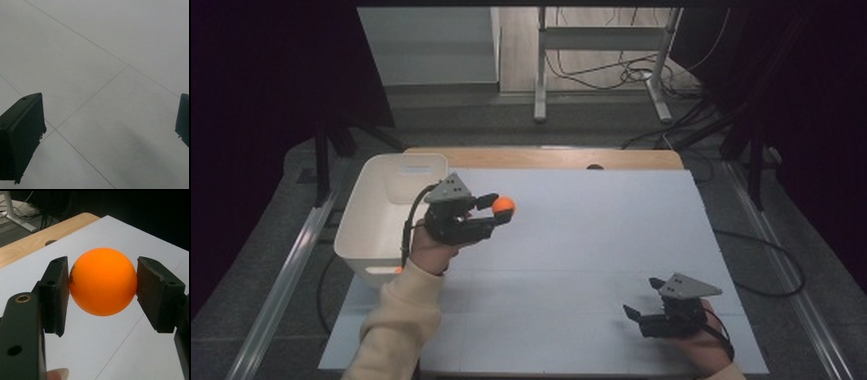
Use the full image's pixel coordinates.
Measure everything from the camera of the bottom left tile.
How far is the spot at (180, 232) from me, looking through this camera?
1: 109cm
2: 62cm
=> 1
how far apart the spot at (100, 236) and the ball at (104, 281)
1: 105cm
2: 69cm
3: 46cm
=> 3
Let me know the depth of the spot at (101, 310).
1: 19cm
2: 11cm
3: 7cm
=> 2
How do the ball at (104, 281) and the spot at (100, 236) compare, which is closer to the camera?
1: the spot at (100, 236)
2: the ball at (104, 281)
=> 2
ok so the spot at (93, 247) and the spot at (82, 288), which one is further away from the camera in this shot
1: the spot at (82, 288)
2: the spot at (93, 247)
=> 2
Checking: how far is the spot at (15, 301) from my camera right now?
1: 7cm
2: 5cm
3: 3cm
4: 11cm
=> 1
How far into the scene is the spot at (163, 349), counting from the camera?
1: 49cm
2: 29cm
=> 2
